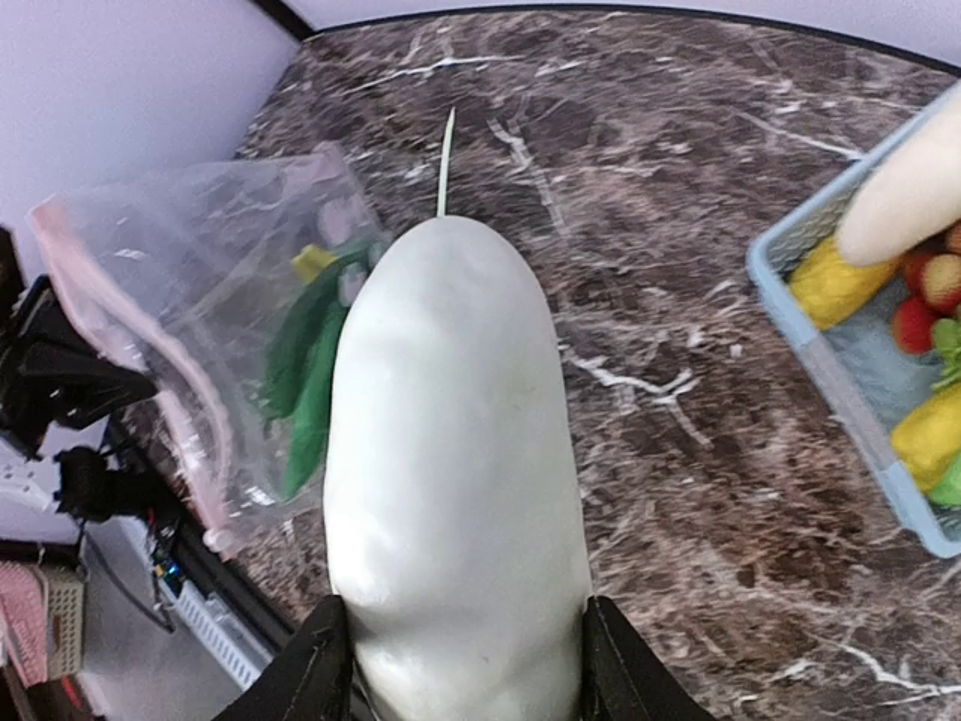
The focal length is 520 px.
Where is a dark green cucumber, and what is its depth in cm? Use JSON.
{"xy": [311, 413], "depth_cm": 31.8}
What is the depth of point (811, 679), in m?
0.241
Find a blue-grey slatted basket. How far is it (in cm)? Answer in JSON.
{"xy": [829, 353], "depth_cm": 22.4}
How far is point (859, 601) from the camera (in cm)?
24.1
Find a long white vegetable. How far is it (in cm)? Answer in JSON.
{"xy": [458, 552], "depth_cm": 8.0}
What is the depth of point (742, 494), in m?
0.300
